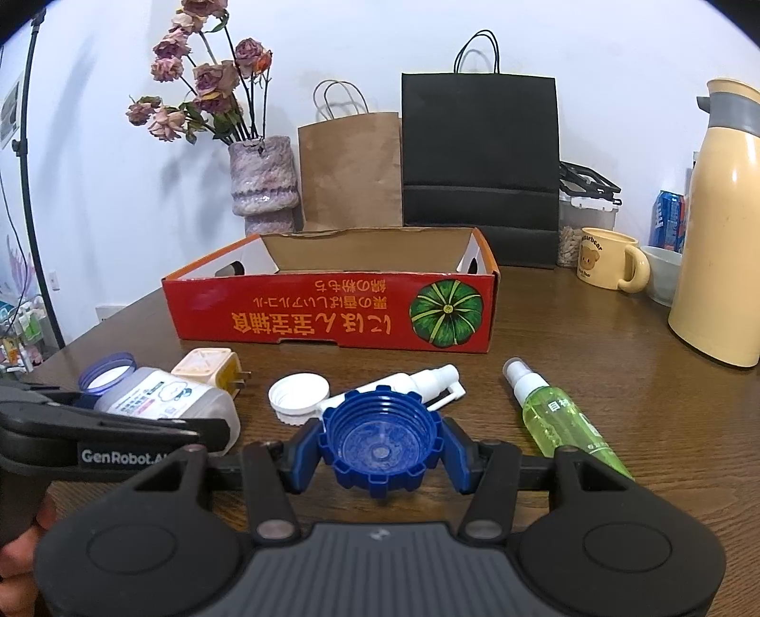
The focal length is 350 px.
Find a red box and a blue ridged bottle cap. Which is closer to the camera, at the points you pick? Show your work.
Red box: at (404, 288), depth ≈ 27.5 cm
Blue ridged bottle cap: at (381, 440), depth ≈ 14.2 cm
Depths: 14.2 < 27.5
Closer: blue ridged bottle cap
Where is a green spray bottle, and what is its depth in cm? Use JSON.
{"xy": [552, 418], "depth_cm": 17.1}
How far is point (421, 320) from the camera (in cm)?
28.6
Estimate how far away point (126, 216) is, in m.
0.81
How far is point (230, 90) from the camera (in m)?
0.44
